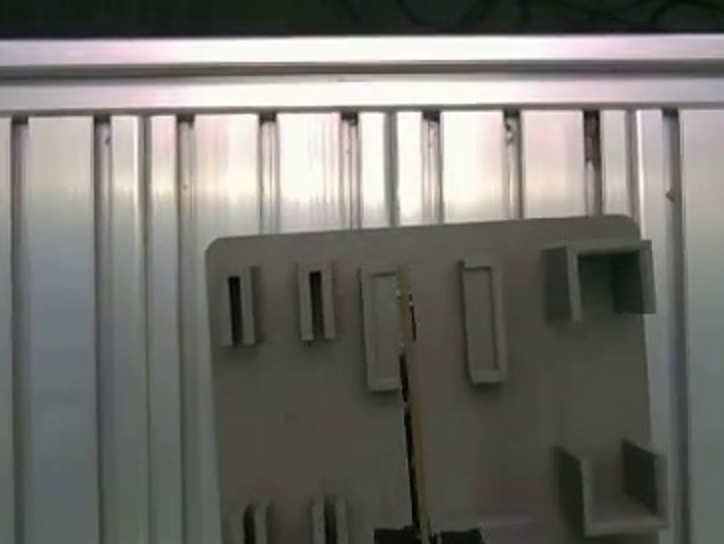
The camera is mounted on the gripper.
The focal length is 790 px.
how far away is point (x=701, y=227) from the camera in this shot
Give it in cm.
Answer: Around 38.8cm.
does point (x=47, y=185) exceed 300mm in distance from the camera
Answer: yes
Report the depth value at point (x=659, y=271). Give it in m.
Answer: Around 0.388m.
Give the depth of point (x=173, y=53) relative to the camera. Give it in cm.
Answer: About 38.6cm.
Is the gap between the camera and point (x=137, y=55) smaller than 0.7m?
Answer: yes
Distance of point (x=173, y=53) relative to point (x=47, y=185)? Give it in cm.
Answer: About 8.9cm apart.
